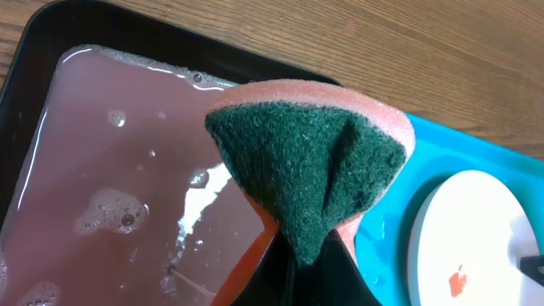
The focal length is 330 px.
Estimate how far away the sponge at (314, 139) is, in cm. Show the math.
Real size ≈ 4.0 cm
Opposite edges: (270, 81), (366, 209)
Size in pixels = √((366 - 270)² + (209 - 81)²) = 160 px
Depth = focal length × real size / size in pixels = 330 × 4.0 / 160 = 8.2 cm
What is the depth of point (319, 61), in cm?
28.1
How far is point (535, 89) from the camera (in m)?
0.49
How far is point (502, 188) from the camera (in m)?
0.35
